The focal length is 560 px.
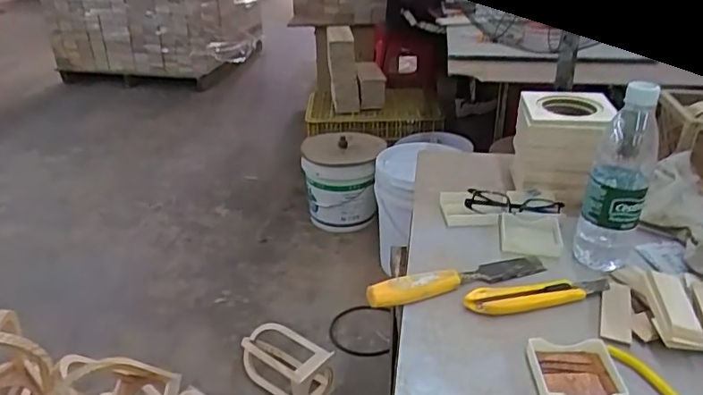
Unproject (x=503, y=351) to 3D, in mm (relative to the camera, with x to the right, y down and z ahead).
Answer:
(154, 155, 561)

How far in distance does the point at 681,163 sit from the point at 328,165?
128.7 cm

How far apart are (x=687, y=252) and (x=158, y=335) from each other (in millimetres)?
1377

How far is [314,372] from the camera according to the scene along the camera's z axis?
1365 millimetres

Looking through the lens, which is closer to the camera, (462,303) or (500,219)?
(462,303)

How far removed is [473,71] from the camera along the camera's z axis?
5.271 feet

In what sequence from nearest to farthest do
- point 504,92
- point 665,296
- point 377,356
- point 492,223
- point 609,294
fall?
point 665,296 → point 609,294 → point 492,223 → point 377,356 → point 504,92

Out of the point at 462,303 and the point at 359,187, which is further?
the point at 359,187

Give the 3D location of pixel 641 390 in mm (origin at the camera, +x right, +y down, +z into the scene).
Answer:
(269, 179, 516)

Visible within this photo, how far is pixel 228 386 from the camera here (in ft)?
4.652

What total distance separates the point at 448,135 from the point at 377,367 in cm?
92.2

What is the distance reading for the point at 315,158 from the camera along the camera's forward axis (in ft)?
6.383

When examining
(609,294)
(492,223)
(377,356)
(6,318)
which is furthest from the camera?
(377,356)

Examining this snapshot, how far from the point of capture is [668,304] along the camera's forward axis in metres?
0.559

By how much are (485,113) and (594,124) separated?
65.68 inches

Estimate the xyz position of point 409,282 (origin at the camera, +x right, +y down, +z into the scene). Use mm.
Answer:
(66, 97, 635)

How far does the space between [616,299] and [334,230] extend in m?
1.456

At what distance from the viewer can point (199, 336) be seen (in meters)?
1.564

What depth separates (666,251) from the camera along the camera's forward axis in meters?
0.708

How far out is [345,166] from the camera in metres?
1.908

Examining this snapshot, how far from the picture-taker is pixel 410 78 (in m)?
2.611

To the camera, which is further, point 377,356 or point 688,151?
point 377,356

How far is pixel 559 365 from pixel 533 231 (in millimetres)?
232
